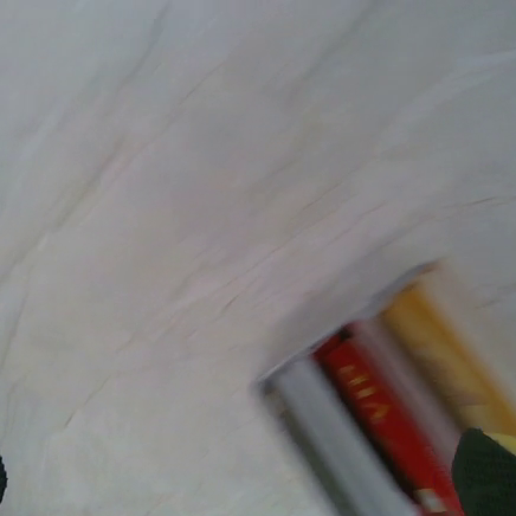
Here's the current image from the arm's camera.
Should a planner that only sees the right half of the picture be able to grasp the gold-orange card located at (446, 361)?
yes
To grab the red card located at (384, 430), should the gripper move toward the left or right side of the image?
right
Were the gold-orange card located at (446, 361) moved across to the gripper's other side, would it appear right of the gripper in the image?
no
